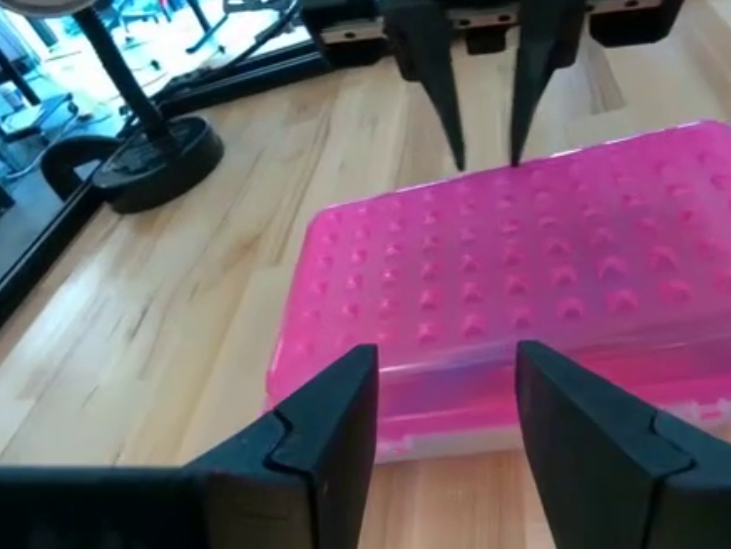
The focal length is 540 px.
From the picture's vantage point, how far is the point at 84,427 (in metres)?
0.329

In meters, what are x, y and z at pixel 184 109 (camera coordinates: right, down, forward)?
(-0.225, -0.206, 0.691)

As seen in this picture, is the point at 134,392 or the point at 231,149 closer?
the point at 134,392

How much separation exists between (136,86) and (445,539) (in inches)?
20.20

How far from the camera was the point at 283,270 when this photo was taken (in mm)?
374

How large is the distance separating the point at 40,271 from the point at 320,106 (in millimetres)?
303

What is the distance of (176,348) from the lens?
13.90 inches

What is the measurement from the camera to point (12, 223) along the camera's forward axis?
3161 millimetres

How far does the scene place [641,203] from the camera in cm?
20.6

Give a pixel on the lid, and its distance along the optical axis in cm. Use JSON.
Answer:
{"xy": [489, 176], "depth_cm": 25.5}

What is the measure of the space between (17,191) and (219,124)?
11.612ft

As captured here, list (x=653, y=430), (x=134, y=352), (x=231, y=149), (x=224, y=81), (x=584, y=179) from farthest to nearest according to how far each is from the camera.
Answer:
1. (x=224, y=81)
2. (x=231, y=149)
3. (x=134, y=352)
4. (x=584, y=179)
5. (x=653, y=430)

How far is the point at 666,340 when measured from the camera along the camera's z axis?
165 mm

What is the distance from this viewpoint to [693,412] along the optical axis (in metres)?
0.177

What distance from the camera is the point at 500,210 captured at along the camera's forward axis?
0.766 feet

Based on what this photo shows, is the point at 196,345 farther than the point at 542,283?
Yes

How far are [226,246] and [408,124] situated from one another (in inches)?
7.25

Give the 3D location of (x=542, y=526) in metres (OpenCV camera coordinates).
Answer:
(0.066, 0.094, 0.197)
